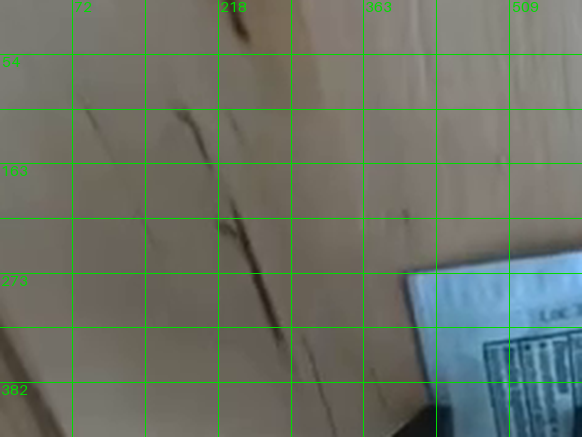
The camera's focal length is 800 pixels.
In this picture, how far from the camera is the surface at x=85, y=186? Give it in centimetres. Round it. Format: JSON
{"result_cm": 11}
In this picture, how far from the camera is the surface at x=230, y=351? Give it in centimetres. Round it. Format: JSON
{"result_cm": 11}
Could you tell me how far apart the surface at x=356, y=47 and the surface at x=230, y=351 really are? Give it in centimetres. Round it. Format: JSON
{"result_cm": 4}
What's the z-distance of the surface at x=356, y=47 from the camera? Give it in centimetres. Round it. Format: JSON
{"result_cm": 9}
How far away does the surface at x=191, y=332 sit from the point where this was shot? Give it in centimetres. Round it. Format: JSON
{"result_cm": 11}
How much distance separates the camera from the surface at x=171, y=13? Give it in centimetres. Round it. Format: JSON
{"result_cm": 10}
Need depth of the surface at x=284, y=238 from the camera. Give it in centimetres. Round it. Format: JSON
{"result_cm": 10}
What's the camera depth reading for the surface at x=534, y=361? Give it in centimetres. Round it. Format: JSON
{"result_cm": 10}
